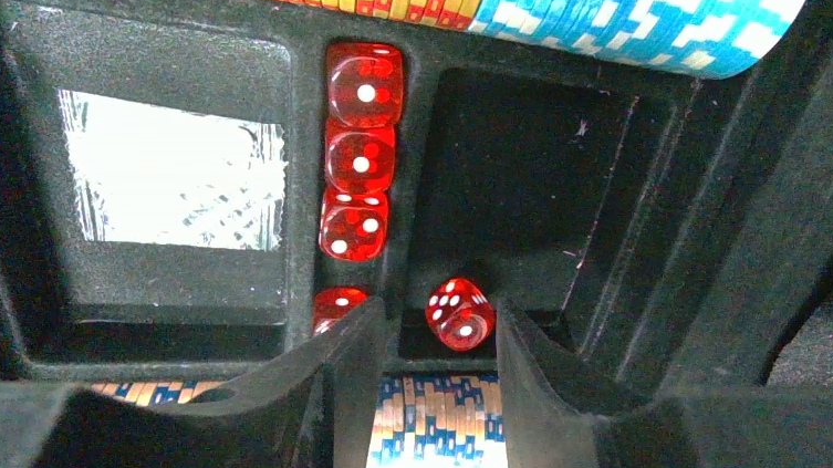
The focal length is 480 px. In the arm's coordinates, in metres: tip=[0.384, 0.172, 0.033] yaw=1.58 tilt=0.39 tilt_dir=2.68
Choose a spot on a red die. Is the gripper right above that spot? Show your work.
Red die: pixel (362, 64)
Where the gripper would land: (431, 275)
Gap right in the picture ≈ -0.017 m
Gap up in the picture ≈ 0.072 m
Picture right, in the arm's axes = (cos(yaw), sin(yaw)) = (cos(1.58), sin(1.58)) = (-0.009, 1.000)
Picture up, in the arm's axes = (-sin(yaw), cos(yaw)) = (-1.000, -0.009)
Move = gap right · picture right + gap up · picture up = -0.017 · (-0.009, 1.000) + 0.072 · (-1.000, -0.009) = (-0.072, -0.018) m
Goal = tip + move = (0.384, 0.172) + (-0.072, -0.018) = (0.312, 0.154) m
Length of the move = √((-0.072)² + (-0.018)²) = 0.074 m
Lined up (within 0.02 m)? 0.074 ≥ 0.02, so no
